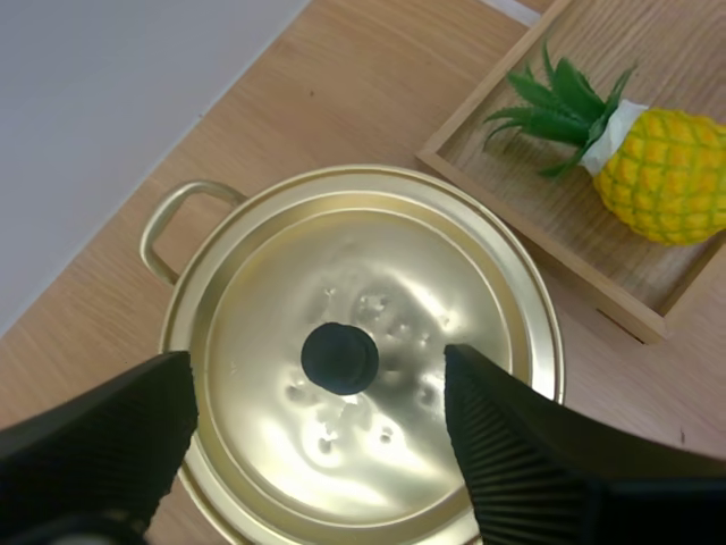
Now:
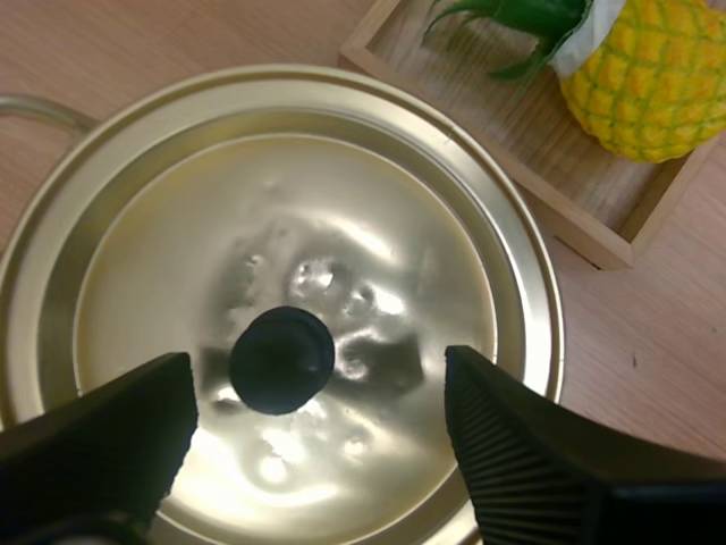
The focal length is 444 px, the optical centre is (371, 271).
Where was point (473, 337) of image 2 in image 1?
hidden
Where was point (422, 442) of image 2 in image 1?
[440, 452]
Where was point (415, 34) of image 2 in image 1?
[478, 143]
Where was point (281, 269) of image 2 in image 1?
[350, 301]
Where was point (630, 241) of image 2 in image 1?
[663, 315]
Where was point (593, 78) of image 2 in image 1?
[613, 176]
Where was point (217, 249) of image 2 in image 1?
[307, 284]
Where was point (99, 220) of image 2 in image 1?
[237, 259]
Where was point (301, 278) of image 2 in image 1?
[361, 307]
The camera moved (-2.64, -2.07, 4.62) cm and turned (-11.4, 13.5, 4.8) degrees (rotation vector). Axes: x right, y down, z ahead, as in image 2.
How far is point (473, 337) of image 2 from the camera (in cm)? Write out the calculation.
In image 1: hidden, so can't triangulate
Estimated depth ~ 14.0 cm
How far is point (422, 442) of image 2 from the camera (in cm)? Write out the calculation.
In image 1: (440, 452)
Lens distortion: small
With the camera's turn undone = (440, 452) rotated by (11.4, -13.5, -4.8) degrees = (344, 352)
Shift in y = 352 - 442 = -90 px
Pixels from centre = 352 - 271 = 81 px
Depth = (focal length * move down - pixels from centre * move ahead) / shift = (444 * (-2.07) - 81 * 4.62) / (-90) = (-919.08 - 374.22) / (-90) = -1293.3 / (-90) = 14.4 cm
